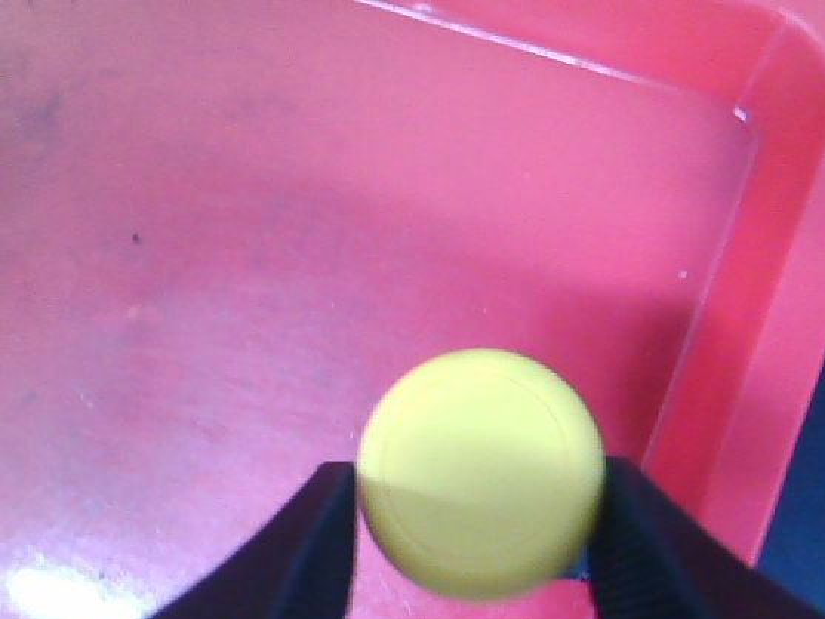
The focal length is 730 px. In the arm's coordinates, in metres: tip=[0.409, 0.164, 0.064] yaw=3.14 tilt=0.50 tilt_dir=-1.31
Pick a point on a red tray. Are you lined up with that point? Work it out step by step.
Red tray: pixel (271, 203)
Where the gripper would land: (473, 513)
Gap right in the image ≈ -0.070 m
Gap up in the image ≈ 0.077 m
Image right, in the arm's axes = (cos(yaw), sin(yaw)) = (cos(3.14), sin(3.14)) = (-1.000, 0.002)
Image up, in the arm's axes = (-sin(yaw), cos(yaw)) = (-0.002, -1.000)
Move = gap right × image right + gap up × image up = -0.070 × (-1.000, 0.002) + 0.077 × (-0.002, -1.000) = (0.070, -0.077) m
Goal = tip + move = (0.409, 0.164) + (0.070, -0.077) = (0.479, 0.087) m
Distance to move = √(0.070² + (-0.077)²) = 0.104 m
Lined up (within 0.02 m)? 0.104 ≥ 0.02, so no
